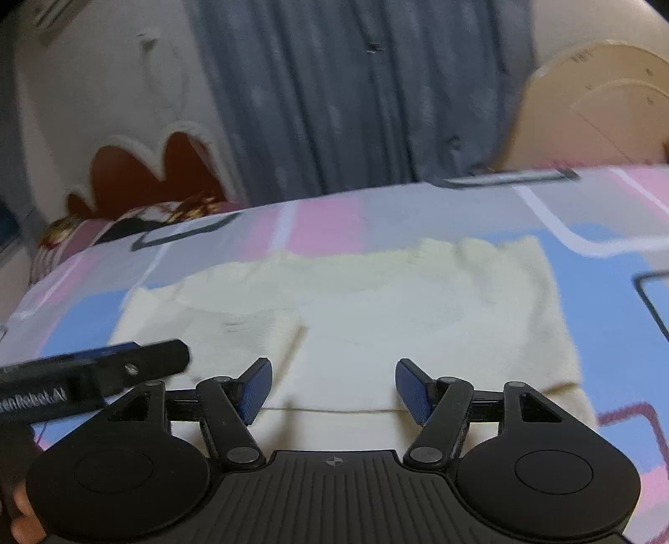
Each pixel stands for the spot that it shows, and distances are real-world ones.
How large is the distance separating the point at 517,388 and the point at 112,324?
450 millimetres

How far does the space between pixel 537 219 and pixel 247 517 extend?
15.17 inches

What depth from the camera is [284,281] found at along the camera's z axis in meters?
0.320

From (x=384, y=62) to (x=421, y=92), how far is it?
186 mm

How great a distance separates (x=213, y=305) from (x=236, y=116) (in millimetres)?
1136

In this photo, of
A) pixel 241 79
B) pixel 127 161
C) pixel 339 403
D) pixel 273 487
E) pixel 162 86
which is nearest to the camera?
pixel 273 487

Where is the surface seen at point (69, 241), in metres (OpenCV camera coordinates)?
(-1.368, -0.249, 1.161)

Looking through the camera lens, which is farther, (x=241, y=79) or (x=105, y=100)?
(x=105, y=100)

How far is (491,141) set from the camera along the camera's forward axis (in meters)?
0.995

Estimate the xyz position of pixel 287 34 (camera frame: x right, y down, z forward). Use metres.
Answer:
(-0.182, -0.969, 0.883)

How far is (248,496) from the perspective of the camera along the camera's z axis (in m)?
0.045

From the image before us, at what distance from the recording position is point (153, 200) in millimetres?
1426

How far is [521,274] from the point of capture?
23.3 centimetres

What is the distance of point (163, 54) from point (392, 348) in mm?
1652

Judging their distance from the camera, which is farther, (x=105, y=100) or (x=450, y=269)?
(x=105, y=100)

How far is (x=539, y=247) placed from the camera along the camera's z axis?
0.245 metres

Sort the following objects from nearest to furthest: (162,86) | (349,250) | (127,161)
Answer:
1. (349,250)
2. (162,86)
3. (127,161)

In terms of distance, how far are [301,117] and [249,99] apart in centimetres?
22.8

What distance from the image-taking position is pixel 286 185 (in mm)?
1279

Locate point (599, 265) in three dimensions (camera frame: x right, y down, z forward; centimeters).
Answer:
(26.1, -2.4, 22.5)

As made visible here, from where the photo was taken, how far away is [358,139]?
1.168m

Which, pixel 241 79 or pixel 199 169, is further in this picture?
pixel 199 169

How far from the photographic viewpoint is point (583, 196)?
12.39 inches
